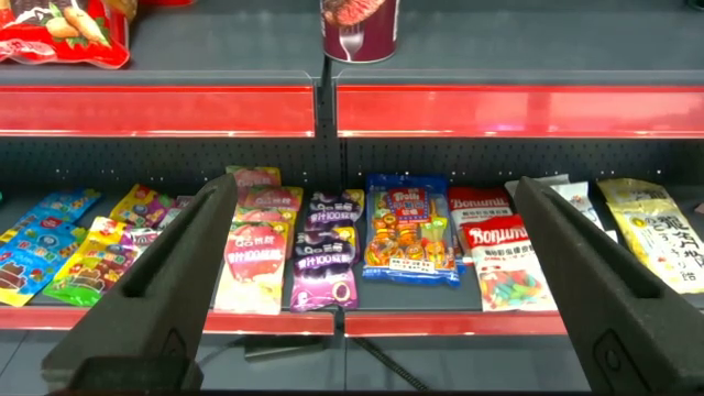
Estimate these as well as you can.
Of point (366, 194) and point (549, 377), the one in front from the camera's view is point (366, 194).
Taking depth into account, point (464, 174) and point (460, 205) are 8 cm apart.
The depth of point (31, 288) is 66 cm.
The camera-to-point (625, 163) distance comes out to 73 cm.
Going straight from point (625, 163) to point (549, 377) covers 55 cm.
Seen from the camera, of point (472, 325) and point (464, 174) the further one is point (464, 174).
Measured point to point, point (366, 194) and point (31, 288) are 64 cm apart.
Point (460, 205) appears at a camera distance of 72 cm.
